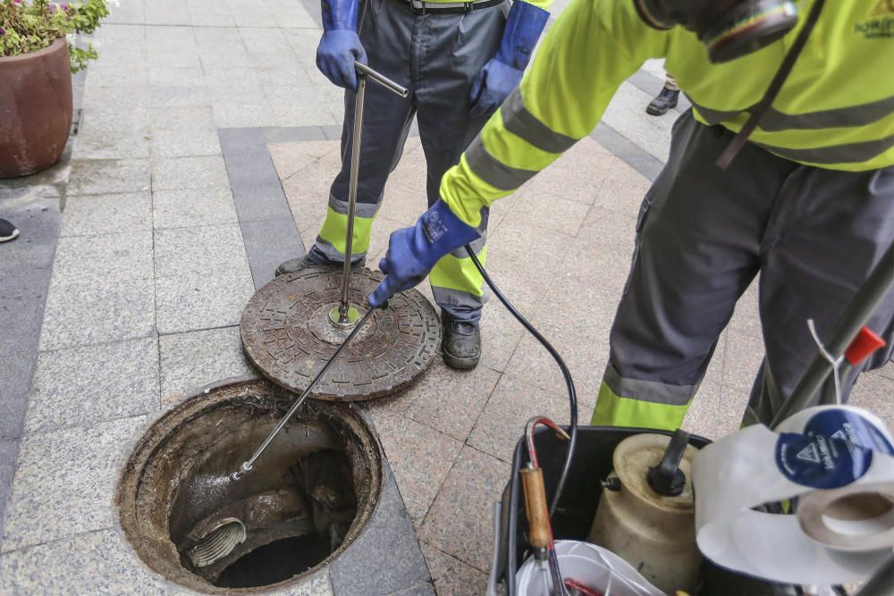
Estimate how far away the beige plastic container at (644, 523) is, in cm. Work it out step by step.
Edge pixels: (664, 435), (664, 593)
Real size ≈ 33.2 cm
Size in the image = 593 - 435 = 158 px
Focal length ≈ 590 px
Depth = focal length × real size / size in the image = 590 × 33.2 / 158 = 124.0 cm
